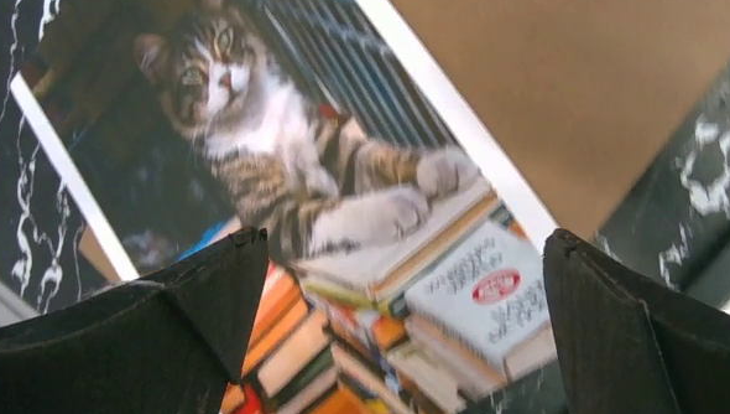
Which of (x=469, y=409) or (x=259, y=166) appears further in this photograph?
(x=259, y=166)

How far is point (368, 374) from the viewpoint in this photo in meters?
0.34

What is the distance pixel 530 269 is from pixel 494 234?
26 mm

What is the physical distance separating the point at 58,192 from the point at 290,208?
0.769ft

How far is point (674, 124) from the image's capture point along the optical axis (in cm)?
23.0

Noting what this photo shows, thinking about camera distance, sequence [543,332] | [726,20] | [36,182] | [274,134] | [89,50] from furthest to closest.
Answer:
[36,182]
[89,50]
[274,134]
[543,332]
[726,20]

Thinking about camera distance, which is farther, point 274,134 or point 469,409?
point 274,134

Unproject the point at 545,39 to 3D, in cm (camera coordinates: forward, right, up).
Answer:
(25.2, 8.9, 8.3)

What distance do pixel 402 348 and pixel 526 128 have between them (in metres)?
0.15

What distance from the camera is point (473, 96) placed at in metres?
0.28

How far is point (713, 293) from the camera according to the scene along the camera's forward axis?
234 mm

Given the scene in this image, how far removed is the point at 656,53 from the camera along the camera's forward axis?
229mm

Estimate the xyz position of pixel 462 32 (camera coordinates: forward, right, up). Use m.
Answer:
(0.273, 0.051, 0.091)

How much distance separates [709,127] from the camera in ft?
0.73

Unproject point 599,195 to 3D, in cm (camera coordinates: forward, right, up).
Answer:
(25.2, 11.5, 0.6)

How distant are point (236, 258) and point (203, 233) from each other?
27.1 centimetres

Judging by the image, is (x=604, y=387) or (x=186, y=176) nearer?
(x=604, y=387)

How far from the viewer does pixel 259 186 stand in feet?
1.17

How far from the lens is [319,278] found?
13.53 inches

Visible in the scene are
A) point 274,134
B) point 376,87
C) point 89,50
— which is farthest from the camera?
point 89,50

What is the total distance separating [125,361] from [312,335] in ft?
0.90

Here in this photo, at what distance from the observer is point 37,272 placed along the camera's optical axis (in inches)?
19.55

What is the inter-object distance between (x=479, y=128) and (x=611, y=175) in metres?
0.07
